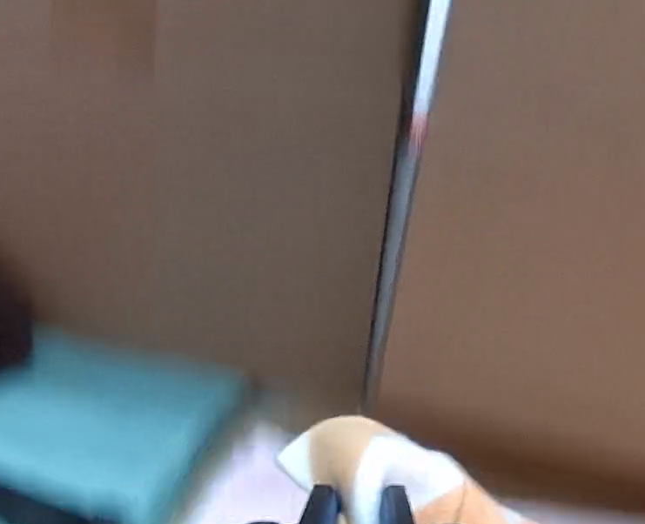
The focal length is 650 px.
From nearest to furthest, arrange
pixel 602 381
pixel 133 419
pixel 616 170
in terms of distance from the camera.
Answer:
pixel 616 170 → pixel 602 381 → pixel 133 419

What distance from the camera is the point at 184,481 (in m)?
0.28

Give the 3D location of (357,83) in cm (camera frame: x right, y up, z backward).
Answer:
(1.5, 8.2, -28.9)

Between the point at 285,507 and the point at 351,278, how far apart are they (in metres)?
0.12

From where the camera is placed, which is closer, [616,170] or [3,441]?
[616,170]

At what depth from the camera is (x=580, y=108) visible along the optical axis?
0.784 ft

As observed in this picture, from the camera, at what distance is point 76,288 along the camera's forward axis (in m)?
0.37

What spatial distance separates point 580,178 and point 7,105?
12.19 inches

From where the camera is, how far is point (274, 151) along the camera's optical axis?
311mm

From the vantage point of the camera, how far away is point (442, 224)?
0.27m

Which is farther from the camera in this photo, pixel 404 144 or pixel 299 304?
pixel 299 304

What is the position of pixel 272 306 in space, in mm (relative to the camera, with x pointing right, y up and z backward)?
(-26, -23, -341)

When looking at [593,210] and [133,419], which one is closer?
[593,210]

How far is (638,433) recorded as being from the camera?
0.28m

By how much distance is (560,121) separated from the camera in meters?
0.24

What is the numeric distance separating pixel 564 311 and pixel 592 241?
0.03m

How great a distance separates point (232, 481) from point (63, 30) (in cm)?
25.0

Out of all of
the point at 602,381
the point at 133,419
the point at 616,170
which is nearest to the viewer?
the point at 616,170

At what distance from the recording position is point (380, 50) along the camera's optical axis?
0.28 meters

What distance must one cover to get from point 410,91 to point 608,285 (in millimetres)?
122

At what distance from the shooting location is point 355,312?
328mm

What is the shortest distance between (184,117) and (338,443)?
21.4 cm

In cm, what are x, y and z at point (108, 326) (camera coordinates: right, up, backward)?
(-13.0, -3.7, -37.8)
